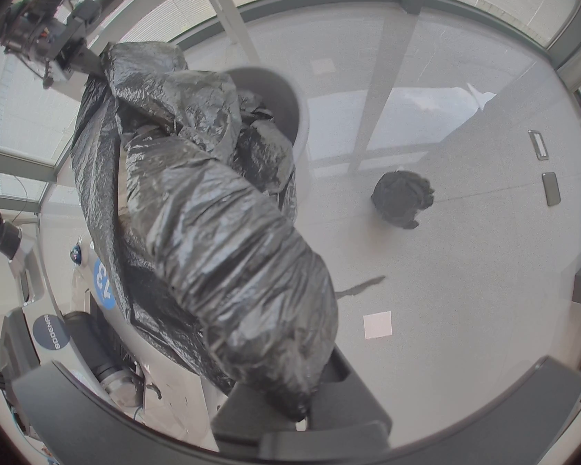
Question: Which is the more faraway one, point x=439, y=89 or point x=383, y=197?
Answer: Point x=439, y=89.

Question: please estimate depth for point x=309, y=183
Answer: 40.7 cm.

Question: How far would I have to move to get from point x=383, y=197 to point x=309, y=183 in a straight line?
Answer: 18.5 cm.

